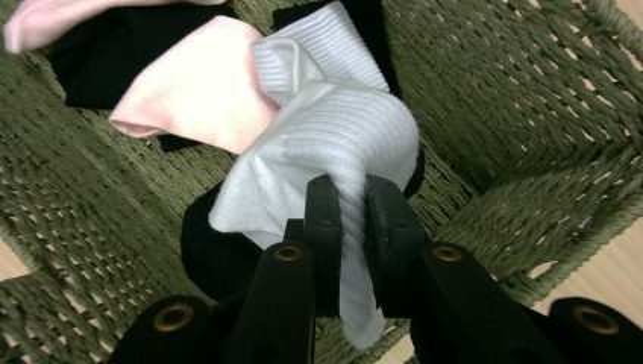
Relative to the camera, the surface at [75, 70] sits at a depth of 22 centimetres.
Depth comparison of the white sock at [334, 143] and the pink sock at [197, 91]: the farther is the pink sock.
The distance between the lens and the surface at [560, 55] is 14 centimetres.
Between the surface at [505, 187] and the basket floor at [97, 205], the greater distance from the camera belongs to the basket floor at [97, 205].
